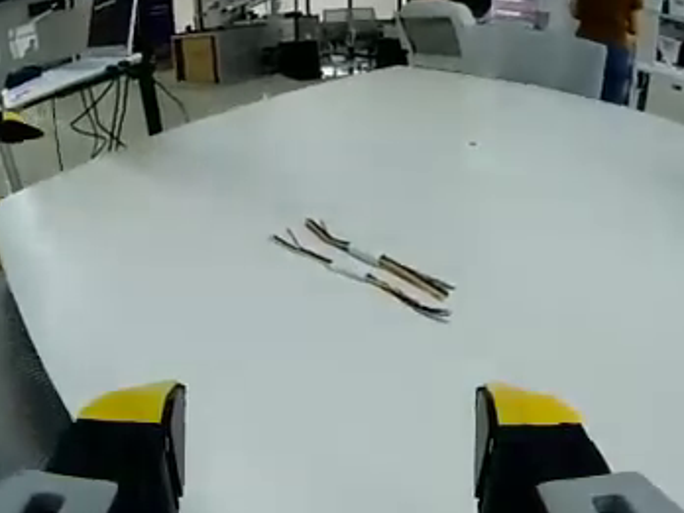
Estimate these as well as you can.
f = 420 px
Prompt: the point at (x=207, y=423) vs the point at (x=177, y=280), which is further away
Response: the point at (x=177, y=280)

Prompt: I need to know which of the point at (x=195, y=415) and the point at (x=500, y=181) is farther from the camera.
Response: the point at (x=500, y=181)

Prompt: Depth to the point at (x=317, y=12), please. Roughly is fine.
Response: 205 inches

Prompt: Let me know the depth of the point at (x=531, y=205). Roughly is fine.
Response: 17 inches

Prompt: Please report the distance between the lens and the point at (x=549, y=187). Roughly is fine.
Response: 18 inches

